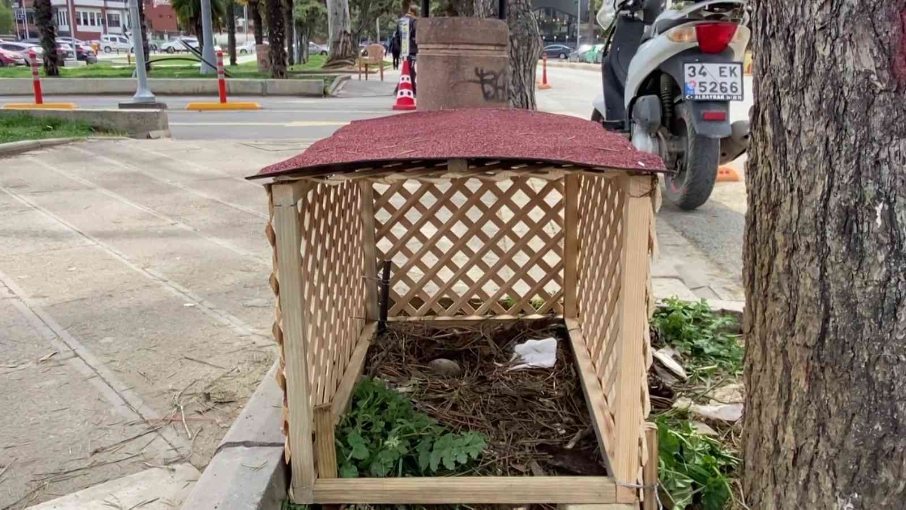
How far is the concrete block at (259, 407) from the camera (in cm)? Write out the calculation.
Opposite edges: (277, 361), (221, 446)
Real size ≈ 32.9 cm
Apparent size = √((277 - 221)² + (446 - 361)²) = 102 px
Focal length ≈ 730 px
Distance = focal length × real size / apparent size = 730 × 32.9 / 102 = 235.5 cm
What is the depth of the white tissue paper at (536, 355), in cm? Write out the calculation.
Opposite edges: (512, 354), (556, 352)
Real size ≈ 18.4 cm
Apparent size = √((556 - 512)² + (354 - 352)²) = 44 px
Distance = focal length × real size / apparent size = 730 × 18.4 / 44 = 305.3 cm
